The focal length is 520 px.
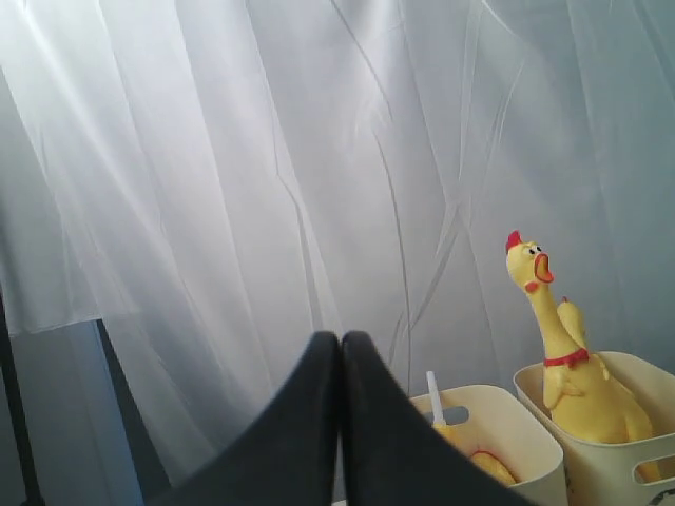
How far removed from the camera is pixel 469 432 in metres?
0.765

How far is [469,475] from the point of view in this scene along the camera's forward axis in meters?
0.066

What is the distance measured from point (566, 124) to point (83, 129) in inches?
33.16

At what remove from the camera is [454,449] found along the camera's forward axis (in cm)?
7.3

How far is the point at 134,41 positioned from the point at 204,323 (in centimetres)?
49.6

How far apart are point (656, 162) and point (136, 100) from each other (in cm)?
92.3

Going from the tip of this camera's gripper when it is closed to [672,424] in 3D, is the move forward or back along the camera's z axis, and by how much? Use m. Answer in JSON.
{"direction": "forward", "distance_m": 0.552}

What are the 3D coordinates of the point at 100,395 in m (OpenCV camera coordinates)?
(-0.472, 0.334, 1.051)

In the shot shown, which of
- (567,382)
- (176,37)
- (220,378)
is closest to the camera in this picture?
(567,382)

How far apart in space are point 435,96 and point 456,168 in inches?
5.18

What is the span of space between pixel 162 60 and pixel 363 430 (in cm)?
91.2

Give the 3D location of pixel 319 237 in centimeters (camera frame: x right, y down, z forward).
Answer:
(-3.1, 1.5, 91.7)

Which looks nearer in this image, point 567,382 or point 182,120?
point 567,382

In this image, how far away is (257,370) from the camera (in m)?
0.947

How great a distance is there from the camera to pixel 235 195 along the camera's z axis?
906mm

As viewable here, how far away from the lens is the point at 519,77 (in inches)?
36.31

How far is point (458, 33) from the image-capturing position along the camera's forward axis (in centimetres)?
91.1

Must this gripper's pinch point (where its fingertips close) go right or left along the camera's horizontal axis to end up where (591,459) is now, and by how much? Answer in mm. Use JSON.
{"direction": "right", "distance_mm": 272}

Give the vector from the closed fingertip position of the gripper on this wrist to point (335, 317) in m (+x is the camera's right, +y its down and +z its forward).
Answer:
(-0.003, 0.127, 0.810)

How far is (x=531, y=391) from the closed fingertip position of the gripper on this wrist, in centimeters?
75.1

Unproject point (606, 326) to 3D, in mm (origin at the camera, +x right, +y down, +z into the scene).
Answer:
(501, 179, 972)

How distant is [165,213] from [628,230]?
83.3cm

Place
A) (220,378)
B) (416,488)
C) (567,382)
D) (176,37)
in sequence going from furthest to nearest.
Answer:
(220,378) → (176,37) → (567,382) → (416,488)

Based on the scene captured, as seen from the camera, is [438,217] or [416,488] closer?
[416,488]

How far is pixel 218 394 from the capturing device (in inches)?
38.21

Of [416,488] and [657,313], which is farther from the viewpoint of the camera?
[657,313]

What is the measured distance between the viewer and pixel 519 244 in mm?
650
